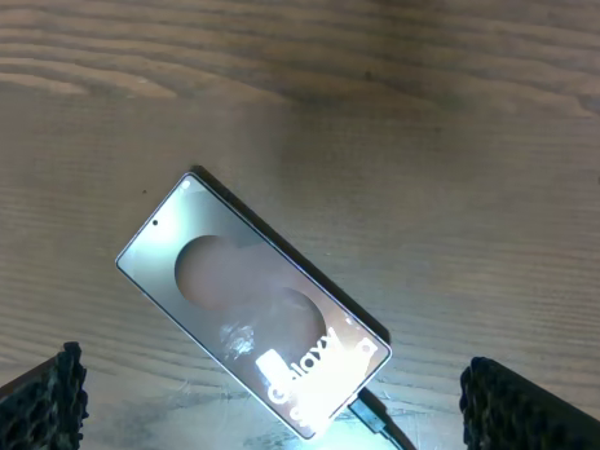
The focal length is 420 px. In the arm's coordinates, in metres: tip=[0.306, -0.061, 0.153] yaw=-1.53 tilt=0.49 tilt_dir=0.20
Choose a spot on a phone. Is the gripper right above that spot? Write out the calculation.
Phone: pixel (228, 279)
Where the gripper would land: (305, 297)
Gap right in the picture ≈ -0.046 m
Gap up in the picture ≈ 0.010 m
Picture right, in the arm's axes = (cos(yaw), sin(yaw)) = (cos(-1.53), sin(-1.53)) = (0.041, -0.999)
Picture up, in the arm's axes = (-sin(yaw), cos(yaw)) = (0.999, 0.041)
Move = gap right × picture right + gap up × picture up = -0.046 × (0.041, -0.999) + 0.010 × (0.999, 0.041) = (0.008, 0.046) m
New position = tip + move = (0.306, -0.061) + (0.008, 0.046) = (0.314, -0.015) m
Distance to move = √(0.008² + 0.046²) = 0.047 m
Lined up (within 0.02 m)? 0.047 ≥ 0.02, so no
